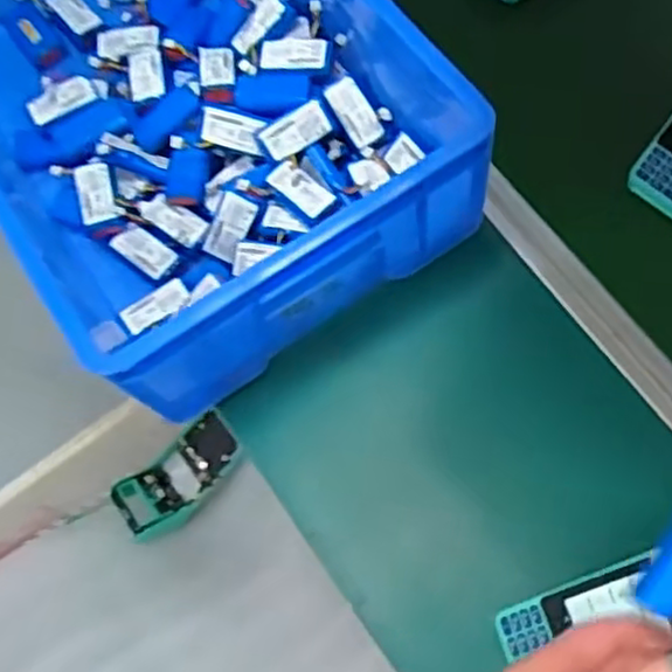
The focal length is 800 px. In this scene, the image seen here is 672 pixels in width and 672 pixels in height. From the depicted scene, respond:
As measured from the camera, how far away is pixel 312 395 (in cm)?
71.1

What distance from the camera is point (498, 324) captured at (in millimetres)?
712

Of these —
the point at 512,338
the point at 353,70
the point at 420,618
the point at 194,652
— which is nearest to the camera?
the point at 420,618

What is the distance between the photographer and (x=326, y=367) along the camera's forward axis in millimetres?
722

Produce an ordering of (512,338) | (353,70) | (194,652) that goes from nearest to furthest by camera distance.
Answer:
(512,338) < (353,70) < (194,652)

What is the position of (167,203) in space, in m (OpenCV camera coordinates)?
(-0.151, -0.119, 0.779)

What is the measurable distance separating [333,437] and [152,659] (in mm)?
412

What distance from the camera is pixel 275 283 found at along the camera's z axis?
596 mm

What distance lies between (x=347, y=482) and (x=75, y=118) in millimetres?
437

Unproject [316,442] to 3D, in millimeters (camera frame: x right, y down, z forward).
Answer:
(-15, 94, 695)

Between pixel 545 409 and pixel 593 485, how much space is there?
0.08 m

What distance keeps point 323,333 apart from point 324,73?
0.806 feet

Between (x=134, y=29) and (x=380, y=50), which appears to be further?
(x=134, y=29)

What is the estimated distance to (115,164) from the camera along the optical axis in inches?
30.09

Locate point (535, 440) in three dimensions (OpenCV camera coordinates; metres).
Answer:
(0.174, 0.091, 0.670)

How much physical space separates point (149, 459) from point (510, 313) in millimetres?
526

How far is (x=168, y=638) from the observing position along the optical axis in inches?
36.53

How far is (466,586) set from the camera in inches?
25.04

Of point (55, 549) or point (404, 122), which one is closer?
point (404, 122)

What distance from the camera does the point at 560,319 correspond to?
0.70 metres

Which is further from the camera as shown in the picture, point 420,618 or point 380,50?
point 380,50

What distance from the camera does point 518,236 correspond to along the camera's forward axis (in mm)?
738
